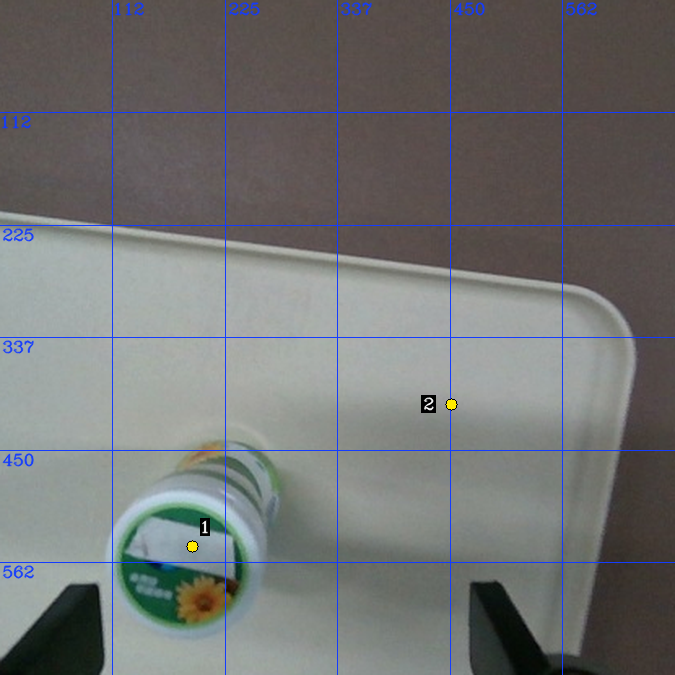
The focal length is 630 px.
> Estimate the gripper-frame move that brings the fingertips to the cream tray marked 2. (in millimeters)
right 67, up 20, forward 143
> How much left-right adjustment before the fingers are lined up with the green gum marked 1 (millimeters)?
left 37
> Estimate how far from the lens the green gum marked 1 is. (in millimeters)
214
